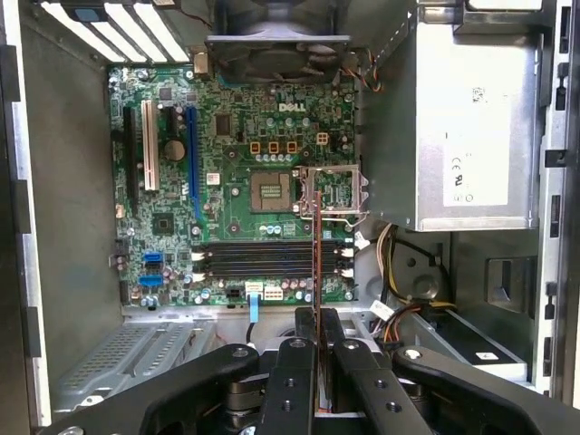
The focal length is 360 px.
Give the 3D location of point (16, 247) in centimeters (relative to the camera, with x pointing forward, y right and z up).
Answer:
(21.0, -16.3, -1.5)

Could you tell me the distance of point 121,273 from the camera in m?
0.369

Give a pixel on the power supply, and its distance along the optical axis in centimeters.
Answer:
(471,135), 22.6 centimeters

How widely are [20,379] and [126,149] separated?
0.217 m

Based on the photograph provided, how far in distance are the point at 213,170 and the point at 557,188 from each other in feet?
0.938

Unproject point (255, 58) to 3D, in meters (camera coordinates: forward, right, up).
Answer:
(0.256, -0.026, 0.117)

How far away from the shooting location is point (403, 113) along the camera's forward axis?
0.246 meters

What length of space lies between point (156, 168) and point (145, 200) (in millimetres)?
36

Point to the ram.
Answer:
(317, 245)

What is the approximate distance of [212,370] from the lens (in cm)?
10.0

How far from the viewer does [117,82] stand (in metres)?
0.352

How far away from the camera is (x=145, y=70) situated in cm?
35.2

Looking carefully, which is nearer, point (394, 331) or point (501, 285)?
point (501, 285)

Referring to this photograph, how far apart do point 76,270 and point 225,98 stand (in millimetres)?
210

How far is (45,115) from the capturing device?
0.869 feet

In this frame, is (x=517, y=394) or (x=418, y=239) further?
(x=418, y=239)

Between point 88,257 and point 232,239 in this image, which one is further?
point 232,239

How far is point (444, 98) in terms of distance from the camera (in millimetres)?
224

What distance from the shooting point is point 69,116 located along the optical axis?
11.59 inches
